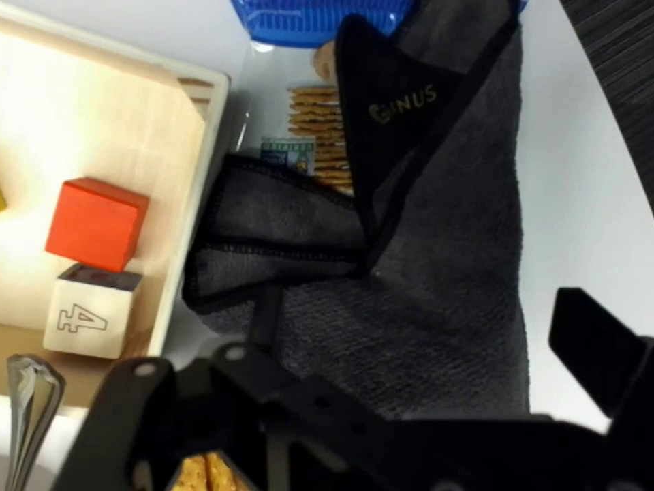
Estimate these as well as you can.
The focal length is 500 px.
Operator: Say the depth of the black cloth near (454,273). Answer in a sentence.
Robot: In camera coordinates, the black cloth near (454,273) has a depth of 17.4 cm.
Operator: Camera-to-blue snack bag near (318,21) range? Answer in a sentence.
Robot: The blue snack bag near (318,21) is at a depth of 20.9 cm.
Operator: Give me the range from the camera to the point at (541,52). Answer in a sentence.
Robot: The point at (541,52) has a depth from the camera of 25.8 cm.
